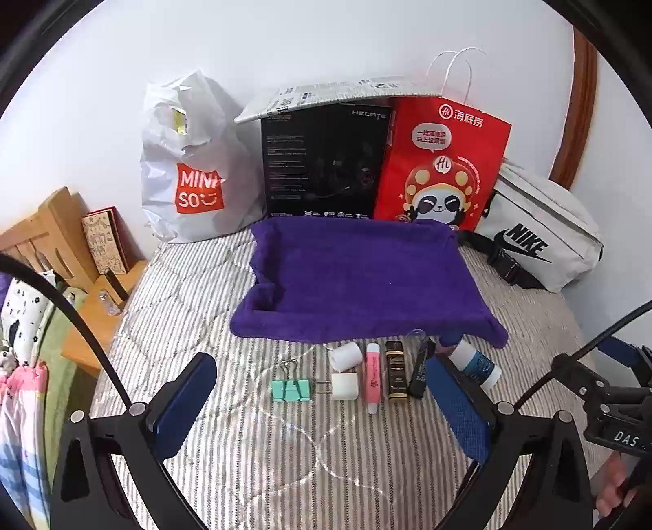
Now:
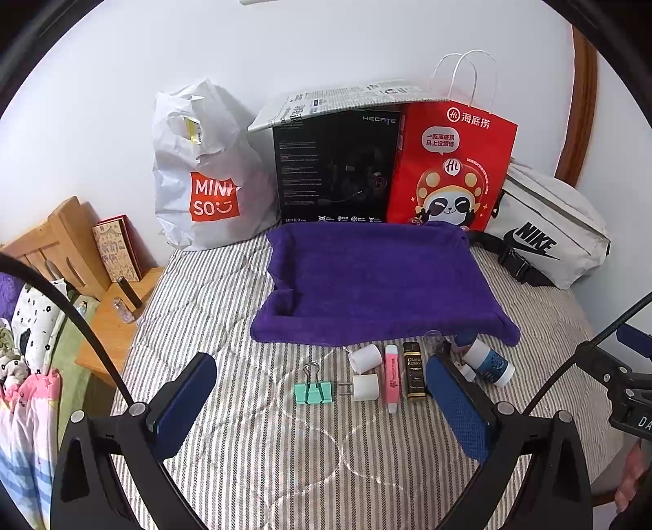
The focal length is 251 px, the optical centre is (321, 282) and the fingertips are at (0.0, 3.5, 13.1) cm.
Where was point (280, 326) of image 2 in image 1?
[260, 321]
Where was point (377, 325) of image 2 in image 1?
[360, 323]
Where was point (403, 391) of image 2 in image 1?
[384, 392]
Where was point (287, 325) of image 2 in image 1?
[267, 321]
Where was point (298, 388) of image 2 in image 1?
[276, 385]
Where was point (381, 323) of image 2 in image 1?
[364, 322]
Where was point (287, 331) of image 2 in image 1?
[268, 327]
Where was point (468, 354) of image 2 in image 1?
[453, 355]
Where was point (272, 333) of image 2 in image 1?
[252, 328]
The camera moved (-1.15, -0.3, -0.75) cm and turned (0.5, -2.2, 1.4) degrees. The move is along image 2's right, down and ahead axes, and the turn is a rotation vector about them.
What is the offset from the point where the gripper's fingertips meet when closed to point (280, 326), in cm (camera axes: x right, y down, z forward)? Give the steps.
In image 1: (260, 321)
Lens distortion: small
Without the rotation = (260, 321) rotated by (-0.5, 2.2, -1.4) degrees = (271, 324)
Disparity in x = 271 − 280 = -9 px, too small to triangulate
Depth ≈ 30.4 cm
Right of the camera ≈ -5.1 cm
Down from the camera ≈ 5.4 cm
From the fingertips = (right, down, depth) − fingertips = (-5.1, 5.4, 30.4) − (0.0, 3.5, 13.1) = (-5.1, 1.9, 17.3) cm
Between the fingers? no
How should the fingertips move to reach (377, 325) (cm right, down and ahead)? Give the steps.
In image 1: (360, 323)
Lens distortion: small
Without the rotation = (360, 323) rotated by (-0.5, 2.2, -1.4) degrees = (371, 324)
Disparity in x = 371 − 377 = -6 px, too small to triangulate
Depth ≈ 30.1 cm
Right of the camera ≈ 6.9 cm
Down from the camera ≈ 5.3 cm
From the fingertips = (right, down, depth) − fingertips = (6.9, 5.3, 30.1) − (0.0, 3.5, 13.1) = (6.9, 1.8, 17.0) cm
Between the fingers? no
